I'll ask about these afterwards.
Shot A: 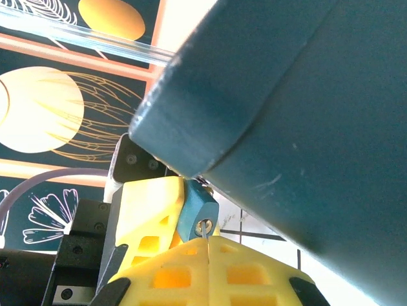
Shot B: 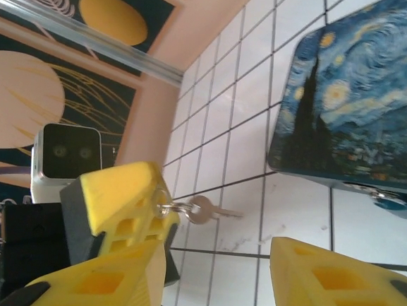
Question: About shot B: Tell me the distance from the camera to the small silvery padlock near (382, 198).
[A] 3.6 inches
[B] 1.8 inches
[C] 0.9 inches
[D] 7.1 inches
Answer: D

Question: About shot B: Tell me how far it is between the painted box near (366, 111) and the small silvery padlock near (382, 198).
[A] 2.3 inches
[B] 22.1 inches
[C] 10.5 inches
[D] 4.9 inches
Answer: A

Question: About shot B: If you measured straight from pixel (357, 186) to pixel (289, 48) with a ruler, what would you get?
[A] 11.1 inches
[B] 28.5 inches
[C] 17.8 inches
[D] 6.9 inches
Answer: A

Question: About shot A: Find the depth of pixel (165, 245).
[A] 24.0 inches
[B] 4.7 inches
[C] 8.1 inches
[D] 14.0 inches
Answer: B

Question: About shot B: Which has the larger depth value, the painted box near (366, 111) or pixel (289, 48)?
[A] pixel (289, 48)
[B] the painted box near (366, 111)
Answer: A

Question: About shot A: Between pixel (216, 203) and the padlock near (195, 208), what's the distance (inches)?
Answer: 0.4 inches.

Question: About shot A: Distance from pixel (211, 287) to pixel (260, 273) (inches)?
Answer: 0.7 inches.

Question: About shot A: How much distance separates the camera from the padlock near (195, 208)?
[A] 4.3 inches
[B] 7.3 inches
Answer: A

